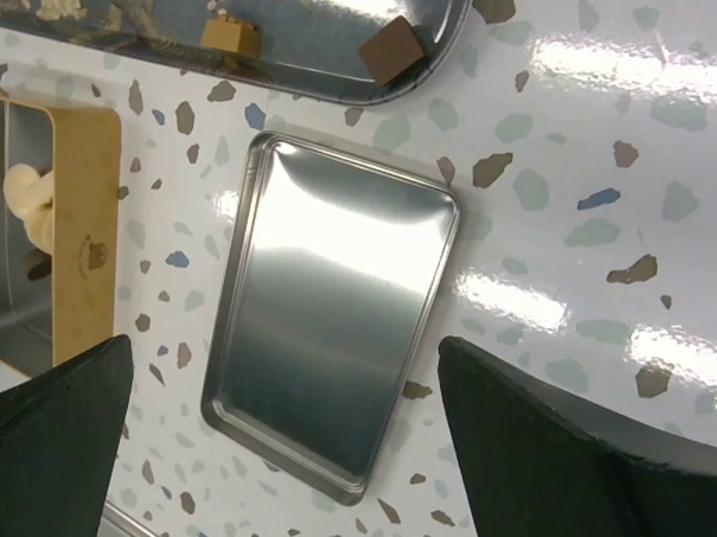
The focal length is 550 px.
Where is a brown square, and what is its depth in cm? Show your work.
Location: (394, 49)
Edges: (368, 68), (415, 33)
Apparent size = sqrt((415 - 368)^2 + (68 - 33)^2) = 59 px
Physical size: about 2.4 cm
Distance = focal length * physical size / apparent size = 550 * 2.4 / 59 = 22.4 cm
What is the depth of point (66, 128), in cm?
31.7
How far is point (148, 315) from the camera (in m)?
0.380
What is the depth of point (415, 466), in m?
0.303
